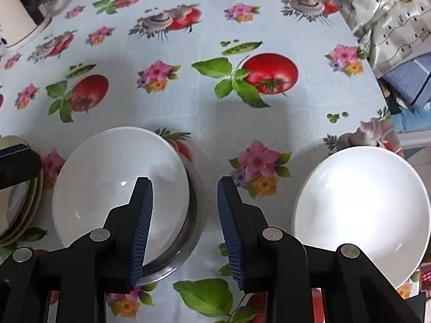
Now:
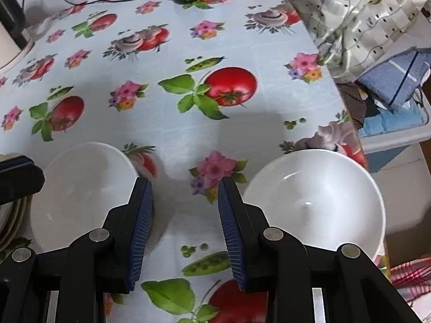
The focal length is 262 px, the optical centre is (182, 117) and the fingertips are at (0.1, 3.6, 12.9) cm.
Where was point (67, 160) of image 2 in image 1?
[97, 145]
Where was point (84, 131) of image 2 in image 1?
[109, 113]
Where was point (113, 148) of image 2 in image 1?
[150, 134]
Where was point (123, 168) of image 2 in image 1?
[165, 158]
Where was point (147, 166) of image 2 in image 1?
[184, 154]
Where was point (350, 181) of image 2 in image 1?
[400, 181]
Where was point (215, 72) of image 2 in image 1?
[253, 57]
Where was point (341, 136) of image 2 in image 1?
[383, 133]
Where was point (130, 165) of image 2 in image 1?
[175, 155]
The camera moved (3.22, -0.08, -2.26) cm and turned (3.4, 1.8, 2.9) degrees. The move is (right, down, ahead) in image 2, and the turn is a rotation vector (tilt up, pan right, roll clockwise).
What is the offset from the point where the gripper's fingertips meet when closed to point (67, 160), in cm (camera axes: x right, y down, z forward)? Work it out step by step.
Match in image 1: (97, 145)
Lens distortion: too large to triangulate
Depth by eye: about 22.7 cm
Right of the camera: about -10.8 cm
Down from the camera: about 4.0 cm
Offset = (right, down, depth) - fingertips = (-10.8, 4.0, 22.7) - (0.1, 3.6, 12.9) = (-10.9, 0.4, 9.8) cm
Between the fingers? no
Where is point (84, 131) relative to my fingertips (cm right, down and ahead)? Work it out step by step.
Match in image 1: (109, 113)
Lens distortion: too large to triangulate
Depth by eye: about 33.9 cm
Right of the camera: about -13.2 cm
Down from the camera: about 2.0 cm
Offset = (right, down, depth) - fingertips = (-13.2, 2.0, 33.9) - (0.1, 3.6, 12.9) = (-13.3, -1.6, 21.0) cm
Between the fingers? no
